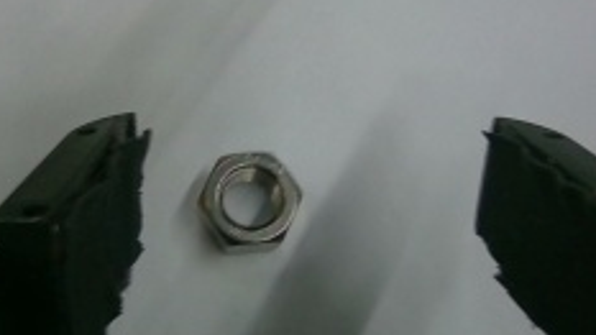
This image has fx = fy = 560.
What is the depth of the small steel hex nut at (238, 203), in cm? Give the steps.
Actual size ≈ 2.2 cm
Edge pixels: (200, 203), (298, 203)
Size in pixels = 298 - 200 = 98 px
Distance = focal length * actual size / size in pixels = 560 * 2.2 / 98 = 12.6 cm
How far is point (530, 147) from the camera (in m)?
0.088
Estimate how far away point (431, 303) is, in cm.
13.1
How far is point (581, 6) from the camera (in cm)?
16.6
